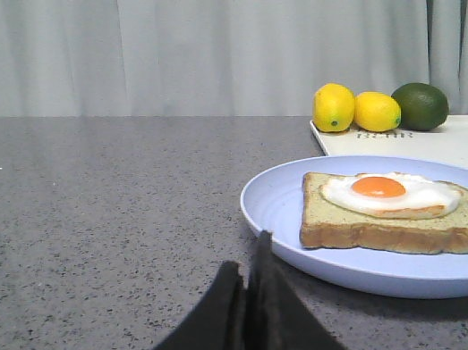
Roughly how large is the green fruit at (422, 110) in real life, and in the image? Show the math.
Physical size ≈ 7.2 cm
Endpoints: (415, 82), (428, 129)
Size in the image = sqrt((428 - 415)^2 + (129 - 82)^2) = 49 px
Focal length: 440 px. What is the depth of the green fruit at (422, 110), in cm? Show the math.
Distance from the camera = focal length * physical size / size in the image = 440 * 7.2 / 49 = 64.7 cm
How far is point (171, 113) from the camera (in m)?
0.778
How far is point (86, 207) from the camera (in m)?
0.411
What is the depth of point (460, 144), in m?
0.586
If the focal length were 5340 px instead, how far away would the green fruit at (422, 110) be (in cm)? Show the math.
Distance from the camera = focal length * physical size / size in the image = 5340 * 7.2 / 49 = 784.7 cm
